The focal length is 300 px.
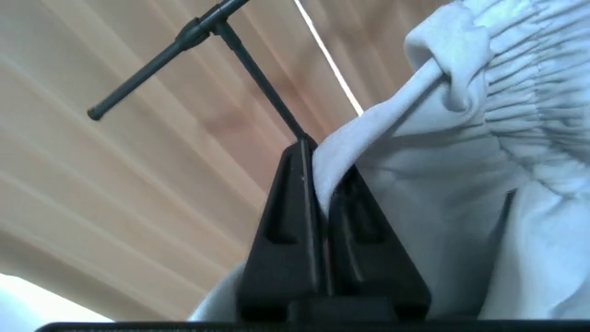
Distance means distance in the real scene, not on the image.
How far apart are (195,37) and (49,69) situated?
1.651 ft

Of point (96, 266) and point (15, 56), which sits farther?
point (96, 266)

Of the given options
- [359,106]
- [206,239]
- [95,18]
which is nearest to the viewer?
[95,18]

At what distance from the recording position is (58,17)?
0.632 m

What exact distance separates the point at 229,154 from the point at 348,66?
0.405m

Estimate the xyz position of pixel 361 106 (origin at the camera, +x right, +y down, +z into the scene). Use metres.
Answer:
(0.188, -0.161, 0.832)

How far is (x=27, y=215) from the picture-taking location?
90.9 cm

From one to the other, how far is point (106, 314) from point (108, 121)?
0.907m

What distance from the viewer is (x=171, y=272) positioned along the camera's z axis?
113.7 centimetres

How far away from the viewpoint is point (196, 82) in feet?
2.444

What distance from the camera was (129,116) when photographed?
2.566ft

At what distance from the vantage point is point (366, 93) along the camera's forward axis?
799mm

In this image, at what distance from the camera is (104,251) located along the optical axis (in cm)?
102.8

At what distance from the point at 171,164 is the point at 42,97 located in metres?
0.340

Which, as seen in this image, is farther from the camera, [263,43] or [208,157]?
[208,157]

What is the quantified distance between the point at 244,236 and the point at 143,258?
37.4 centimetres

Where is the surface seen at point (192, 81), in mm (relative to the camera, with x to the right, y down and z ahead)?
(-251, -205, 741)

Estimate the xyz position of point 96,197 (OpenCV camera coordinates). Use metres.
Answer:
(-0.598, 0.101, 0.900)

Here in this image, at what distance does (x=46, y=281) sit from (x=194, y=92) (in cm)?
94.2

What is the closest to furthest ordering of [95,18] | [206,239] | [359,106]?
[95,18]
[359,106]
[206,239]

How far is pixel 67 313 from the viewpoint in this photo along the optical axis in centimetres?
110.9

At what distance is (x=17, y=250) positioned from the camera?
98.8 centimetres

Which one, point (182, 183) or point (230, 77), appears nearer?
point (230, 77)
